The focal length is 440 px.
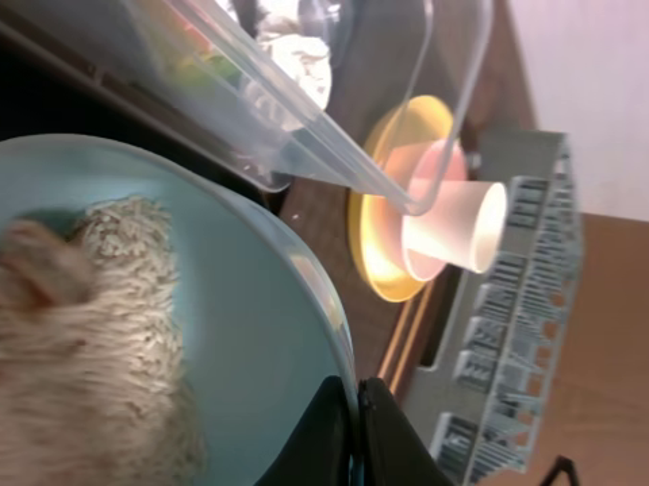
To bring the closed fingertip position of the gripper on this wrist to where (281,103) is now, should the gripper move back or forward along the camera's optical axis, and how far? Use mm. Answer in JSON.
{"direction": "forward", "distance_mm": 40}

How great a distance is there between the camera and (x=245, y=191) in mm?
253

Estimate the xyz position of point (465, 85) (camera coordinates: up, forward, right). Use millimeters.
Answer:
(86, 235, 77)

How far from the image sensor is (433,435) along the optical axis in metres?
0.469

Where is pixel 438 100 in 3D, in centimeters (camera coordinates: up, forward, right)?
(7.9, 24.0, 6.4)

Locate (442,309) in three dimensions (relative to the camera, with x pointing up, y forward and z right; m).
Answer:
(-0.078, 0.506, 0.138)

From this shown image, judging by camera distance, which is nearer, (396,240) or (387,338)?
(396,240)

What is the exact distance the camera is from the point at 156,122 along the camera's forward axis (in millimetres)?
199

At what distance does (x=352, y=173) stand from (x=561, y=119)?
0.699 meters

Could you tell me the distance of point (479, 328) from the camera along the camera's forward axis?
1.585 ft

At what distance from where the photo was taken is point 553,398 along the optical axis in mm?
923

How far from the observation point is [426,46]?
0.249m

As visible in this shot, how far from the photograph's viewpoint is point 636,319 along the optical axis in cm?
89.7

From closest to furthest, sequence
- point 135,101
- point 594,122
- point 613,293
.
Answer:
point 135,101
point 594,122
point 613,293

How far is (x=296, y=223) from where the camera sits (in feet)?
0.979

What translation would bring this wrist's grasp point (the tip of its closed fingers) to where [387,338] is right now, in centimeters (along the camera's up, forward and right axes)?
(-6.3, 35.0, 6.0)

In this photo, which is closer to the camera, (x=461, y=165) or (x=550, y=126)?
(x=461, y=165)

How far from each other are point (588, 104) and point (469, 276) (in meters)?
0.398

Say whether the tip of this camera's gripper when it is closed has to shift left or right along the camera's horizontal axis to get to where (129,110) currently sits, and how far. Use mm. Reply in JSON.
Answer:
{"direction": "left", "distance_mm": 85}

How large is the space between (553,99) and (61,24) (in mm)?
715

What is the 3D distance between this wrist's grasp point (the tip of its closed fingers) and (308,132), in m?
0.092

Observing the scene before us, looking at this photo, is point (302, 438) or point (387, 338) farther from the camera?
point (387, 338)

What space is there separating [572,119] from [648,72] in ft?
0.498

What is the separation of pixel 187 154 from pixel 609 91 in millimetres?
666

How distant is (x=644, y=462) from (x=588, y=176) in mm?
574

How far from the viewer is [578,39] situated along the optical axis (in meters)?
0.560

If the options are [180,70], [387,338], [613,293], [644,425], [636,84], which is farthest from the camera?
[613,293]
